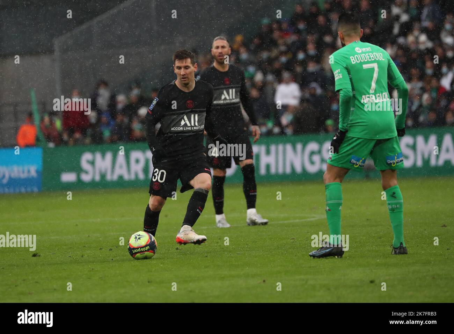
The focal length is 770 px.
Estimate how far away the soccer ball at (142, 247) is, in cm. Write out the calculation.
Edge pixels: (128, 245), (157, 245)
Real size ~ 28.6 cm
Size in the image = 157 - 128 = 29 px
Distance from the camera = focal length * real size / size in the image = 770 * 28.6 / 29 = 759.4 cm
